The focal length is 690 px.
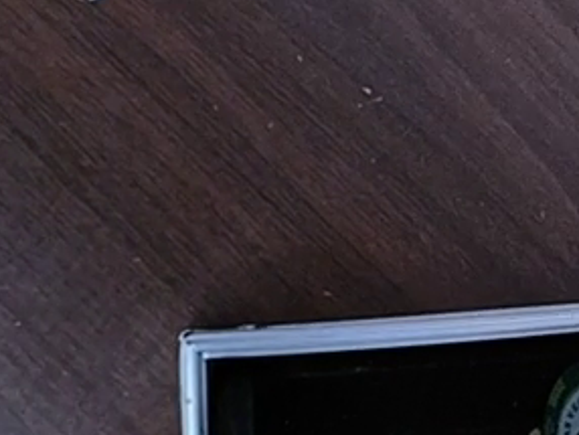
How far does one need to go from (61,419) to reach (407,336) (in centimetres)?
8.4

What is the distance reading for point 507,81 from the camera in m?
0.180

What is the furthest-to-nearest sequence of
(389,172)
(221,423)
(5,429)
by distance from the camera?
(389,172) → (5,429) → (221,423)

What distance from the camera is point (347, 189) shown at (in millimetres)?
170

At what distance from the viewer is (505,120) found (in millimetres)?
179

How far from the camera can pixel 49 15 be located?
0.530 ft

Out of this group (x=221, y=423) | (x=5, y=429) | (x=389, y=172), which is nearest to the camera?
(x=221, y=423)

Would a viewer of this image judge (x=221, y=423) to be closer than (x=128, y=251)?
Yes

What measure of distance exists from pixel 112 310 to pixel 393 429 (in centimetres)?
7.3

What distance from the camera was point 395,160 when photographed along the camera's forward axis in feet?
0.566

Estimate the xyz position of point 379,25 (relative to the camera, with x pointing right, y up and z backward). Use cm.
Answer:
(2.4, 5.0, -17.5)

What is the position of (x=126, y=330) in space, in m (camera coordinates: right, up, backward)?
(-0.038, -0.027, -0.158)

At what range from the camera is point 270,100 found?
0.169m

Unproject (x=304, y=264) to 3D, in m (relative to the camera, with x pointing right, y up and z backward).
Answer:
(0.004, -0.011, -0.166)

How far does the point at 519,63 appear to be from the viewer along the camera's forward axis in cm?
18.1

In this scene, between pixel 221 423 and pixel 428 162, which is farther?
pixel 428 162

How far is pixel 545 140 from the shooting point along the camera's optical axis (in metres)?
0.181

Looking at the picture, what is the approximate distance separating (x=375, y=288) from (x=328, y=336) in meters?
0.040

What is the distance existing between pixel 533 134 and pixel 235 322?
0.311 feet

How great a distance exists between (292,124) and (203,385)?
2.78 inches

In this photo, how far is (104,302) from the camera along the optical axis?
0.157 m

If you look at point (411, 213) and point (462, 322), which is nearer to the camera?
point (462, 322)

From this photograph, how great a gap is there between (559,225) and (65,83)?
13.4cm
